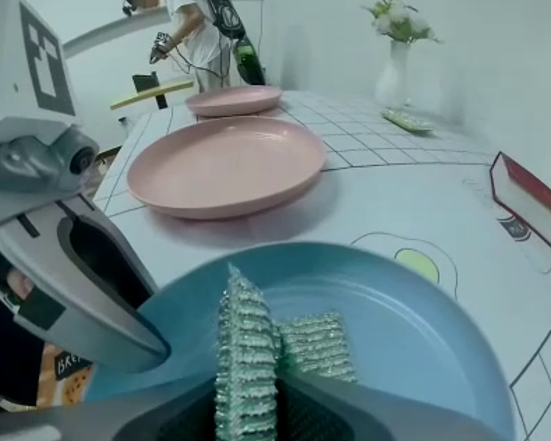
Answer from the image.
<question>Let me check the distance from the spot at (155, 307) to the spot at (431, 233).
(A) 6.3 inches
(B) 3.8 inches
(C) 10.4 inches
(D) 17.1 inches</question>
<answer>C</answer>
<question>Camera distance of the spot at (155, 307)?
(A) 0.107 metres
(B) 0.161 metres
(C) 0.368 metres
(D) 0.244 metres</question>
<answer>A</answer>
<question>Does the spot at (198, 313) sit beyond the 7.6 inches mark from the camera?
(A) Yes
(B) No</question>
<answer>B</answer>
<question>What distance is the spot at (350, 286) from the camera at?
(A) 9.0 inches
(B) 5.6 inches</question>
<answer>B</answer>
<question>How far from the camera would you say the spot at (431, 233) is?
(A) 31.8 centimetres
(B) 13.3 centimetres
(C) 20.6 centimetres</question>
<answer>C</answer>
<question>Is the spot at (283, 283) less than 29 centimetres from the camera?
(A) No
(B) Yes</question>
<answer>B</answer>
